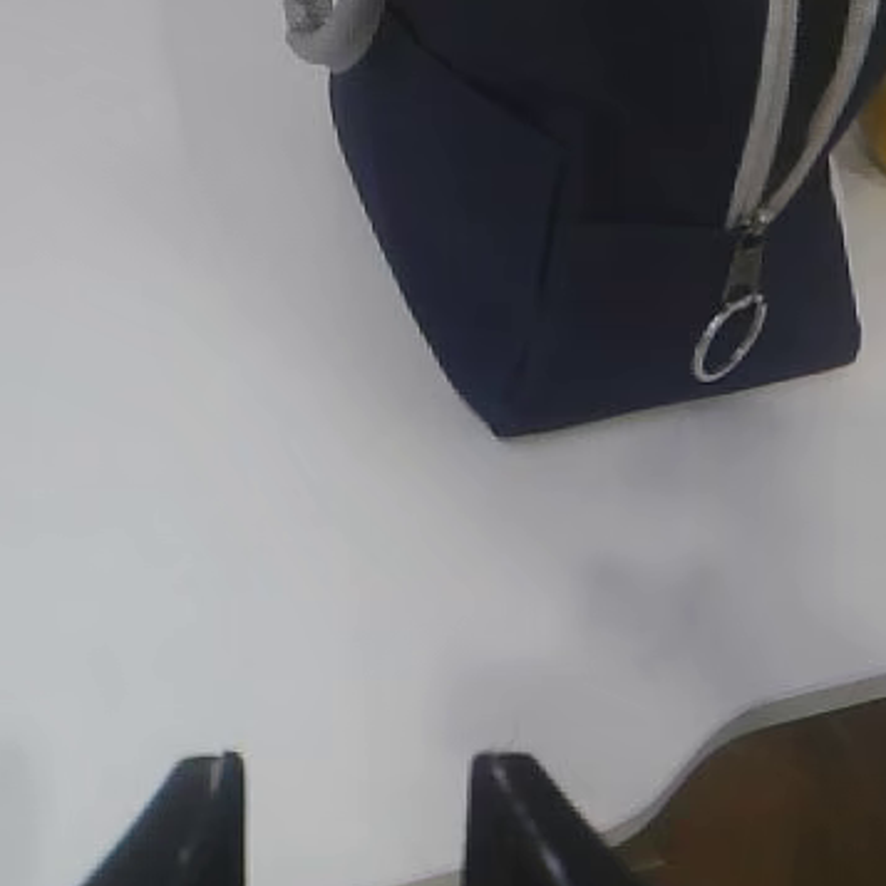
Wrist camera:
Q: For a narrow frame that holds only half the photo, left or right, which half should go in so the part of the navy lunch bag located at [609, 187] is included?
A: Right
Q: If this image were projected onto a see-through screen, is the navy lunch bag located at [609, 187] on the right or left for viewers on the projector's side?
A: Right
